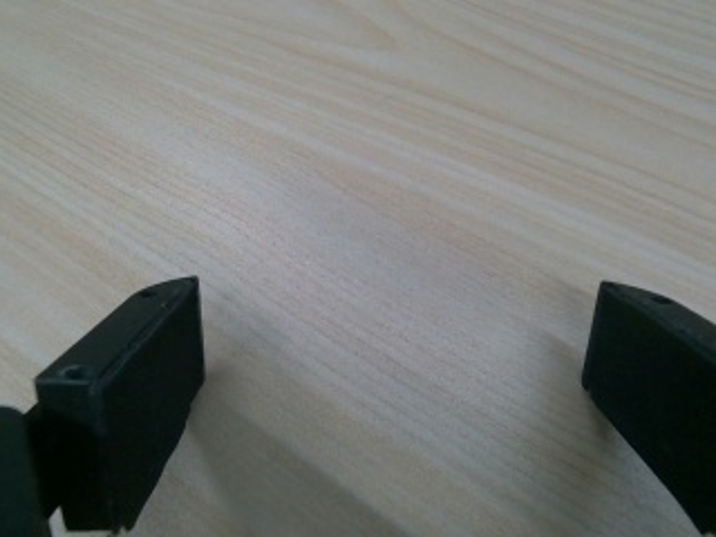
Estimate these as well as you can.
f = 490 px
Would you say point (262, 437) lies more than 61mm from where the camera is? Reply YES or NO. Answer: YES.
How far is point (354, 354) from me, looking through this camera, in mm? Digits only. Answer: 107
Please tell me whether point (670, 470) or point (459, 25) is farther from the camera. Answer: point (459, 25)
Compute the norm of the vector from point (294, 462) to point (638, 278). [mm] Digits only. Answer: 90
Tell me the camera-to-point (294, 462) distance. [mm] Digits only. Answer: 96
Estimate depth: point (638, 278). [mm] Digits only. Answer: 117
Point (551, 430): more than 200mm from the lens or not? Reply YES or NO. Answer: NO.
